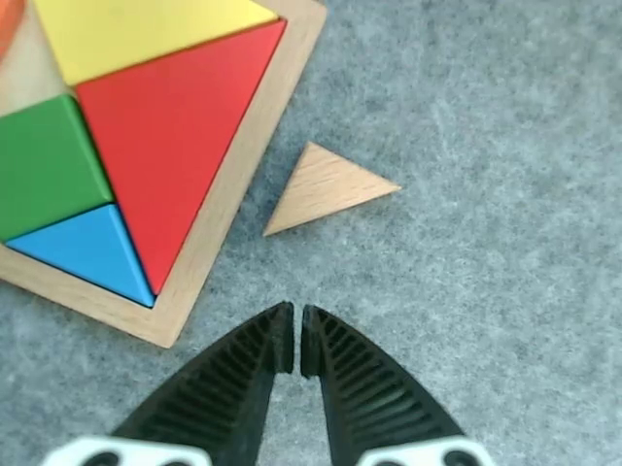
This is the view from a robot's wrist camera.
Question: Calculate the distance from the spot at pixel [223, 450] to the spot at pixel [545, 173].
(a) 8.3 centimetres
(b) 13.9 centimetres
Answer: b

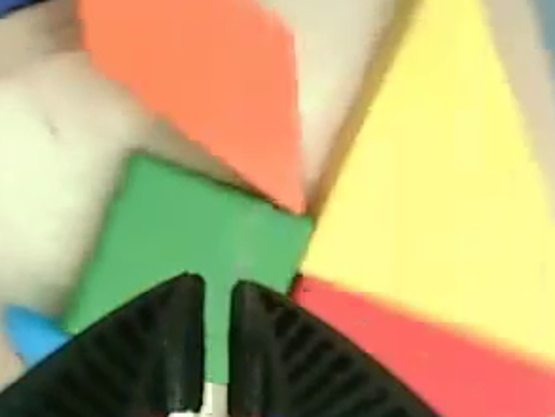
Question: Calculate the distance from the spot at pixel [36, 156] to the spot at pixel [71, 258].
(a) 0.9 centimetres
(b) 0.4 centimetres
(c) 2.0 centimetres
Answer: c

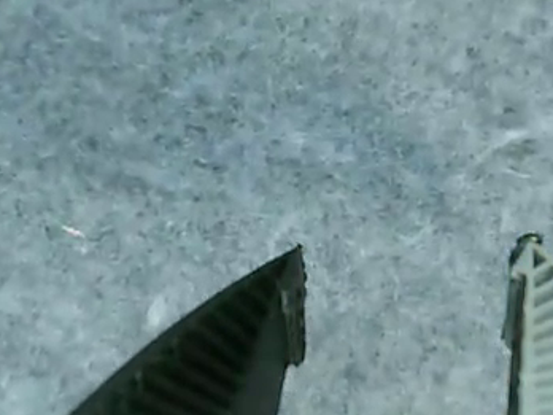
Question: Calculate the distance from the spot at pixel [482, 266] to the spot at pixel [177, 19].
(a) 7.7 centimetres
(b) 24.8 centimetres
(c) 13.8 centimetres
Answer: a

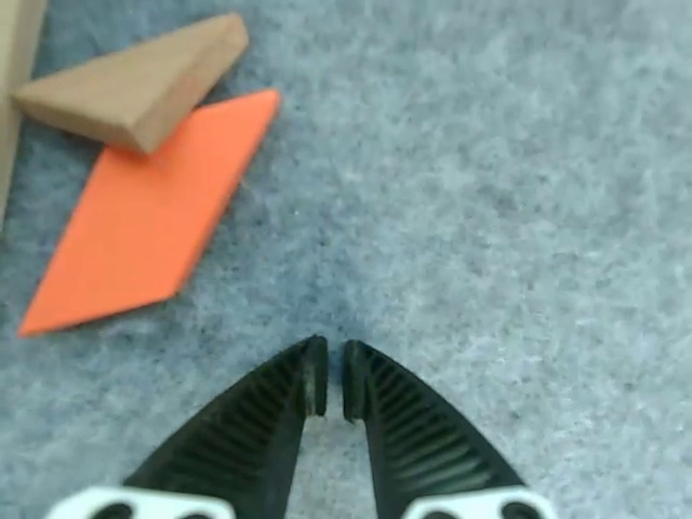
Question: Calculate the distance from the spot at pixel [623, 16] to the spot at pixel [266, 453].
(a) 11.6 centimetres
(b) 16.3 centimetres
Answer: a

